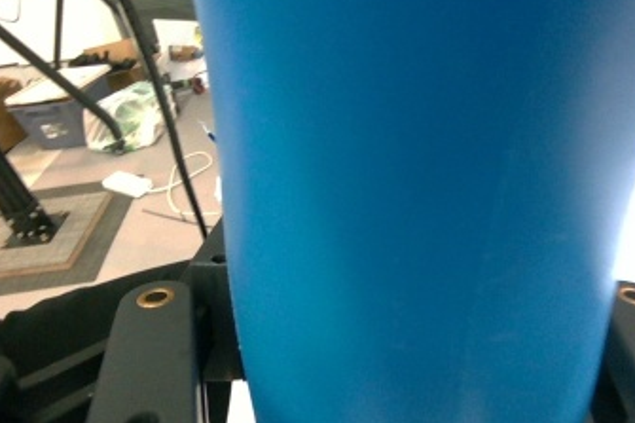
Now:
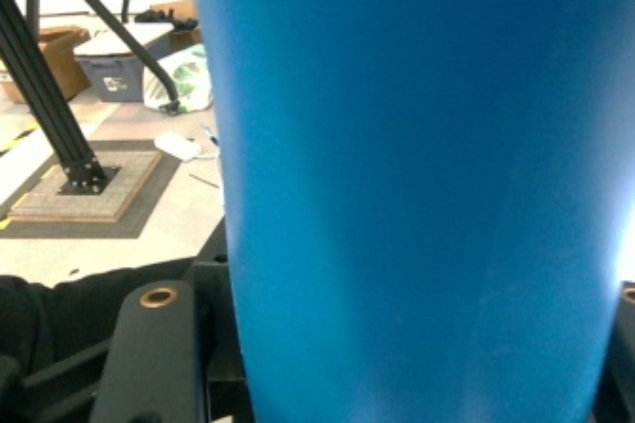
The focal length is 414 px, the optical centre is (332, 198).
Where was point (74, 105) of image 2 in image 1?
[13, 156]
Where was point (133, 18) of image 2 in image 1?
[67, 63]
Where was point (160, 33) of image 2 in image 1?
[97, 75]
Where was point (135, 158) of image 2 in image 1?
[83, 201]
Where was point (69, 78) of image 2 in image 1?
[3, 130]
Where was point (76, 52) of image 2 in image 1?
[8, 102]
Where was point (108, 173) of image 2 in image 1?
[56, 220]
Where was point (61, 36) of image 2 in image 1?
out of view
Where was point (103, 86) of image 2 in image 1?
[41, 134]
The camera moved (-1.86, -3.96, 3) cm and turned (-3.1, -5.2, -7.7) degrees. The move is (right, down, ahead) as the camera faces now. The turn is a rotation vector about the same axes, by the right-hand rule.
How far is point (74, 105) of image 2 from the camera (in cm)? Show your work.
In image 1: (13, 156)
Lens distortion: small
Without the rotation = (13, 156) rotated by (3.1, 5.2, 7.7) degrees = (76, 99)
Disparity in y = 99 − 105 = -6 px, too small to triangulate
Estimated depth ≈ 239.7 cm
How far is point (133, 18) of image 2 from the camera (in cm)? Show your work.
In image 1: (67, 63)
Lens distortion: small
Without the rotation = (67, 63) rotated by (3.1, 5.2, 7.7) degrees = (133, 14)
Disparity in y = 14 − 18 = -4 px, too small to triangulate
Estimated depth ≈ 292.2 cm
